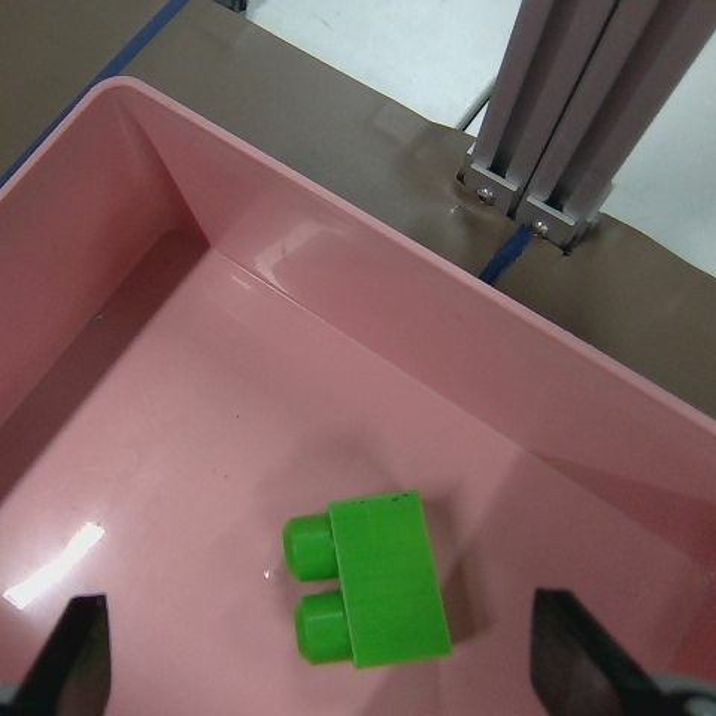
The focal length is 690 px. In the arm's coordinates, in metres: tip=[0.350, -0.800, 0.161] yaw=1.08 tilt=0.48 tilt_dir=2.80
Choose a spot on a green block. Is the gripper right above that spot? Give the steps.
Green block: pixel (384, 618)
Spot straight below the gripper: (324, 620)
Error right in the image: about 0.024 m
Error up in the image: about 0.000 m
Image right, in the arm's axes = (cos(yaw), sin(yaw)) = (cos(1.08), sin(1.08)) = (0.471, 0.882)
Image up, in the arm's axes = (-sin(yaw), cos(yaw)) = (-0.882, 0.471)
Move = error right * image right + error up * image up = 0.024 * (0.471, 0.882) + 0.000 * (-0.882, 0.471) = (0.011, 0.021) m
Goal = tip + move = (0.350, -0.800) + (0.011, 0.021) = (0.361, -0.779) m
Length of the move = sqrt(0.011^2 + 0.021^2) = 0.024 m
Lined up (within 0.02 m)? 0.024 >= 0.02, so no
